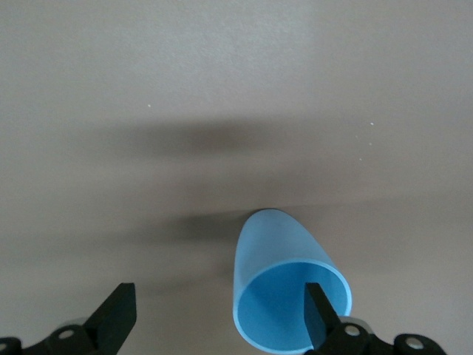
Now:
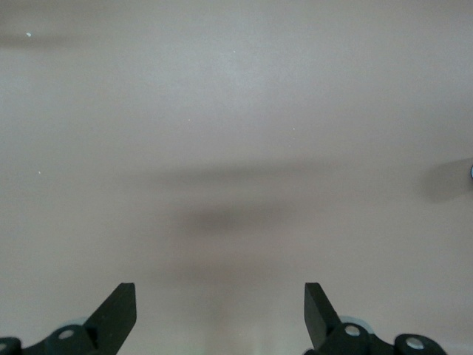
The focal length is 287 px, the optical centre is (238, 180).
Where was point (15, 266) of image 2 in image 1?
out of view
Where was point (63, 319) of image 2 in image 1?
out of view
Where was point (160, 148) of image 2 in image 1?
[91, 178]
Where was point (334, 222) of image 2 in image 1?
[420, 297]
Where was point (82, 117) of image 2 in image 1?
out of view
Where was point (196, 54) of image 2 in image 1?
out of view
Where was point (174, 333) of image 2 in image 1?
out of view
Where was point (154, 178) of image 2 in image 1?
[86, 237]
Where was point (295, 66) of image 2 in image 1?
out of view
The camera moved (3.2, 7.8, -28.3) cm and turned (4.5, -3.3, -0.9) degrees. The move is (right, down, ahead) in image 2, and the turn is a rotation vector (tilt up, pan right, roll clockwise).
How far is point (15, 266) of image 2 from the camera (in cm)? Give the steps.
Match in image 1: out of view, so can't triangulate
Depth by eye: about 60.7 cm
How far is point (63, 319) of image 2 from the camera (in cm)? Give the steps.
Match in image 1: out of view, so can't triangulate
Depth by eye: about 64.4 cm
